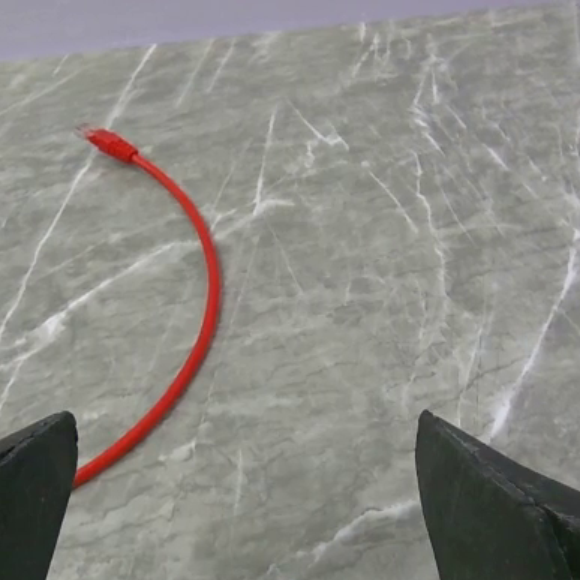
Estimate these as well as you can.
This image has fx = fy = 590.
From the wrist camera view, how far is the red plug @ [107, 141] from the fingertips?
11.1 inches.
